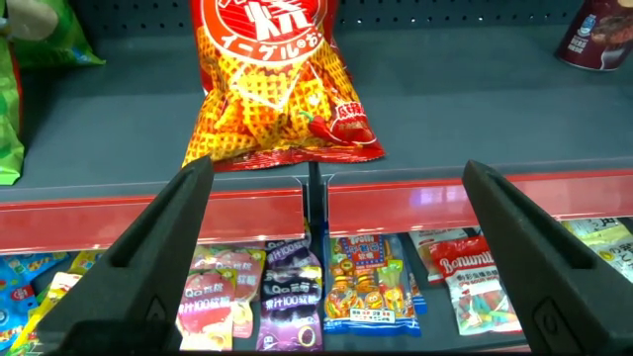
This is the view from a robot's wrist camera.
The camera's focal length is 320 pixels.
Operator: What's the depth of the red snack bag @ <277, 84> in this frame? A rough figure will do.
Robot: 8 inches
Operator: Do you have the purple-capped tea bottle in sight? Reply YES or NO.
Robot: NO
